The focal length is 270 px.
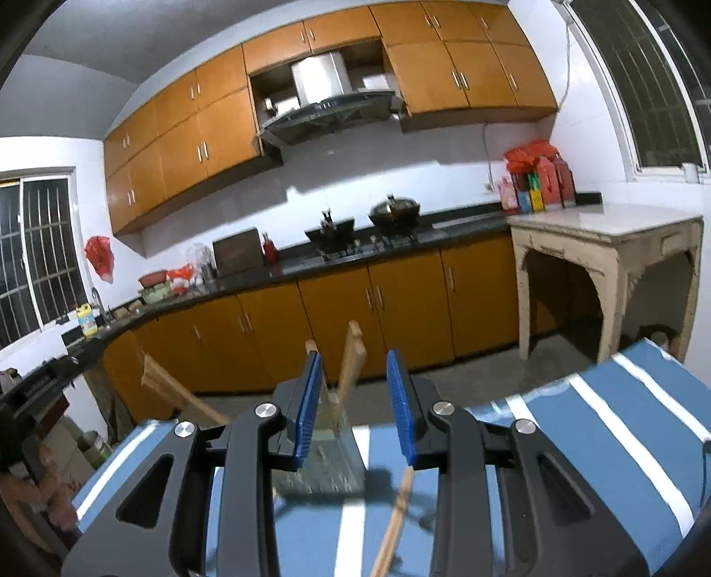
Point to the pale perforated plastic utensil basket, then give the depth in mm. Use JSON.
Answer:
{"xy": [331, 462], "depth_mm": 265}

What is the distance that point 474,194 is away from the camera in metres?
1.773

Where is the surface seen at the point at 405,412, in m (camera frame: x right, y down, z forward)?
(0.016, 0.040, 0.081)

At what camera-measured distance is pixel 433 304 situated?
142.2 cm

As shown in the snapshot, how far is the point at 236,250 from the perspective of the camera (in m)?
1.974

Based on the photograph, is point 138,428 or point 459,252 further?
point 459,252

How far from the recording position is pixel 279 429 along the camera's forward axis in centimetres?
7.7

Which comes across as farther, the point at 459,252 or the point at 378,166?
the point at 378,166

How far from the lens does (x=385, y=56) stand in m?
1.324

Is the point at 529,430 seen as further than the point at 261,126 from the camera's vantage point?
No

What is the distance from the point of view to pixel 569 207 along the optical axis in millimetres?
1285

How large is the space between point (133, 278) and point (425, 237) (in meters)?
2.507

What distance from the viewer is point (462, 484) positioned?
0.167ft

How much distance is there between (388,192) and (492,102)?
3.214ft

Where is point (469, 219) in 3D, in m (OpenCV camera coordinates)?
(0.791, -0.482, 1.749)

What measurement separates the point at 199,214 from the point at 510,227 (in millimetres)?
2260

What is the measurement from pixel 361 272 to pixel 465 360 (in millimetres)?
850

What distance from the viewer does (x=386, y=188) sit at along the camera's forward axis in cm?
182.1
